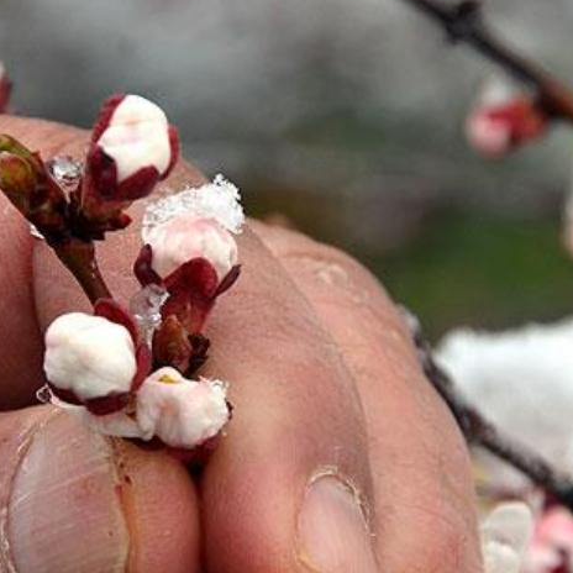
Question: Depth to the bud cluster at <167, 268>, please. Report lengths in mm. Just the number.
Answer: 176

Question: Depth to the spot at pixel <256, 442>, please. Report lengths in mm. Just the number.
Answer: 181

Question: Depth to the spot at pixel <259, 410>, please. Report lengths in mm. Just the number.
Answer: 183

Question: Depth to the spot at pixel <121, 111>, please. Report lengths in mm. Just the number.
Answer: 175

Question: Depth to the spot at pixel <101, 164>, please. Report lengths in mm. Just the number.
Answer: 174

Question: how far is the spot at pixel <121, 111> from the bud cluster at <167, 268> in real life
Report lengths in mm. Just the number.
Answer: 11

